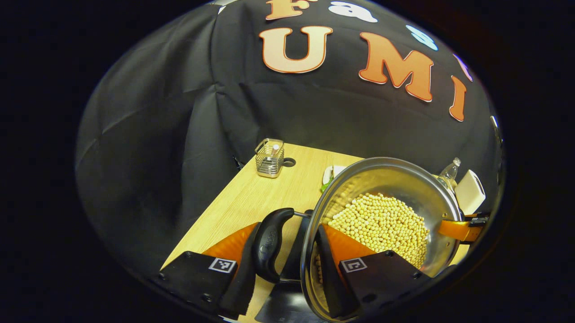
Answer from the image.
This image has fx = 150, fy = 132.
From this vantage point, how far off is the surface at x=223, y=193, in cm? 37.2 cm
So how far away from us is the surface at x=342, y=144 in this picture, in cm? 61.8 cm
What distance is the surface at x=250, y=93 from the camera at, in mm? 599 mm
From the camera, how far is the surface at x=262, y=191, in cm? 38.9 cm
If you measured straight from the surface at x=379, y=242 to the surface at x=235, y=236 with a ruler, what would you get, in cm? 19.2 cm
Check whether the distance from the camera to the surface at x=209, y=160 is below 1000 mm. yes
